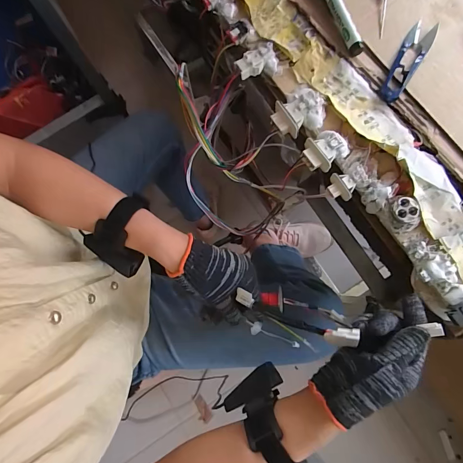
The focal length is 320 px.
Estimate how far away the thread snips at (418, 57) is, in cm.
37.4
